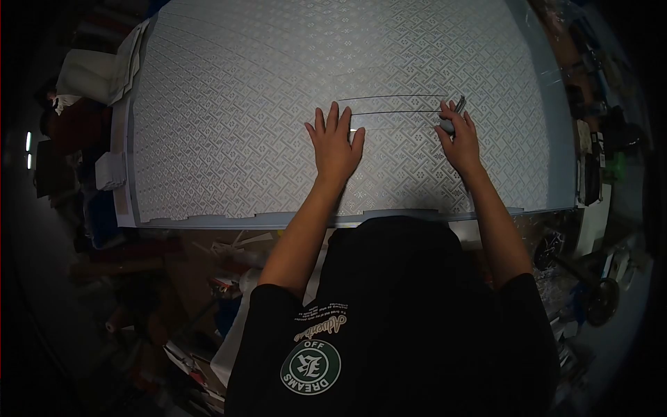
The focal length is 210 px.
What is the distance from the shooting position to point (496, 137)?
0.401 metres

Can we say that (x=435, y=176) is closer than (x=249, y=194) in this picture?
Yes

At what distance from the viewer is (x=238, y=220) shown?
0.570 meters

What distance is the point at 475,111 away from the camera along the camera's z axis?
40.0cm

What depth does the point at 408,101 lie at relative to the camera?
42.7 centimetres

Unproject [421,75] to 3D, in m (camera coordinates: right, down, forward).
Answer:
(0.209, -0.312, 0.409)

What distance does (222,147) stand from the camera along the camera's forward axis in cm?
52.4

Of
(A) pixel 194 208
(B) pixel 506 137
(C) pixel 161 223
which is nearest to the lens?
(B) pixel 506 137

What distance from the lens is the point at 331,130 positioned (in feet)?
1.412

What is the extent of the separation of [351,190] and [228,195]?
0.337m

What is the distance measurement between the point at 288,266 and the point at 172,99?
71.7cm

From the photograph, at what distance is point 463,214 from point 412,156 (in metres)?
0.193

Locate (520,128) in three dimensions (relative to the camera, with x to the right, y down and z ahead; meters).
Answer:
(0.504, -0.209, 0.379)

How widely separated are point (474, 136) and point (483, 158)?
0.072 m

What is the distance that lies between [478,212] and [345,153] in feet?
1.017

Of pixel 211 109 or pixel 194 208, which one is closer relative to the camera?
pixel 211 109

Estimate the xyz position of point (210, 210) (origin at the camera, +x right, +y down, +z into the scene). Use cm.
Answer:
(-37.1, 1.5, 56.9)

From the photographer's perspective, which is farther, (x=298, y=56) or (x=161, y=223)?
(x=161, y=223)

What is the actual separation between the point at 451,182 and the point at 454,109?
170 millimetres

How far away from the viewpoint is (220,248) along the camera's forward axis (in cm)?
171.1

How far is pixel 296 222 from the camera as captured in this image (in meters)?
0.397

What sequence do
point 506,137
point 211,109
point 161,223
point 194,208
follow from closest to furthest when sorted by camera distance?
point 506,137, point 211,109, point 194,208, point 161,223

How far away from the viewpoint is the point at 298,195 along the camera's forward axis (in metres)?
0.510
